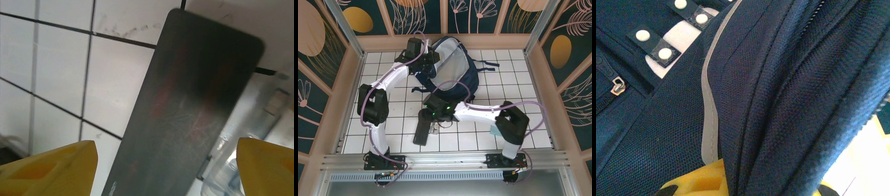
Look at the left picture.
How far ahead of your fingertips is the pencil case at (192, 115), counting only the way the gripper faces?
5.3cm from the fingertips.
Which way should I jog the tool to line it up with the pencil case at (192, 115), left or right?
I'm going with right.
